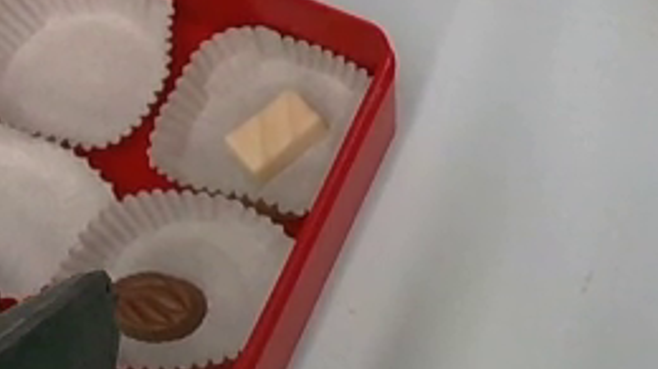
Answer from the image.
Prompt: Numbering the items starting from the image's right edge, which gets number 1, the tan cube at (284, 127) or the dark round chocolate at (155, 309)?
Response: The tan cube.

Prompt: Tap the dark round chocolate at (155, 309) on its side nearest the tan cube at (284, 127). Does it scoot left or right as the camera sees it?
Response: Left.

